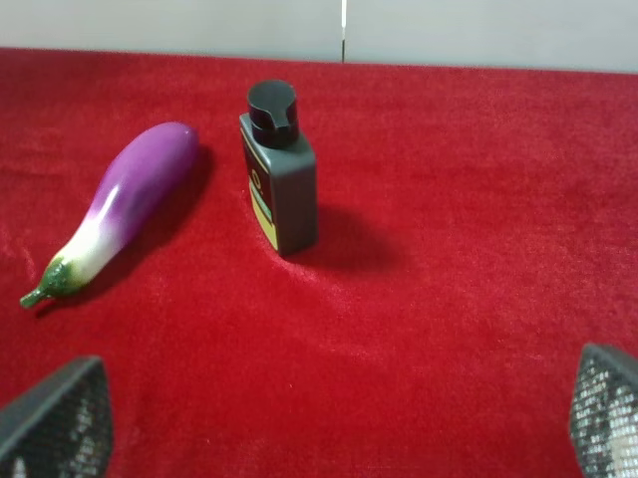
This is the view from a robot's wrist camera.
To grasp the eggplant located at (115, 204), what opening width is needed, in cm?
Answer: I'd say 3.9 centimetres.
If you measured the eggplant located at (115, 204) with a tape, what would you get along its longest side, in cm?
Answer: Looks like 17.8 centimetres.
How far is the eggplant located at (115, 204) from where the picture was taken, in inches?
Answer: The camera is 17.4 inches from the eggplant located at (115, 204).
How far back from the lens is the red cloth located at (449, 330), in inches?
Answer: Around 16.3 inches.
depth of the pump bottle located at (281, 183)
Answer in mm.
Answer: I'd say 386 millimetres.
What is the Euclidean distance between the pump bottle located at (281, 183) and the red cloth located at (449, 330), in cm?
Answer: I get 15.3 centimetres.
